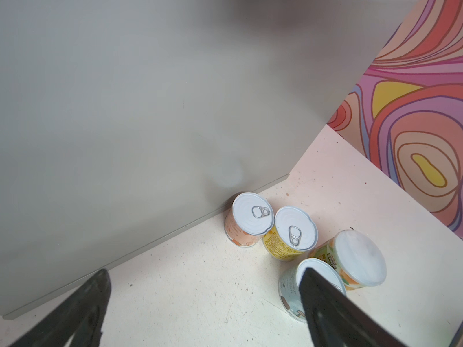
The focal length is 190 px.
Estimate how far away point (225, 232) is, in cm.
37.2
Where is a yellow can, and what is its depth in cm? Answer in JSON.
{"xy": [291, 237], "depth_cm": 32.1}
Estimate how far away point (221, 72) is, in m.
0.150
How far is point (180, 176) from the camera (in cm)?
22.7
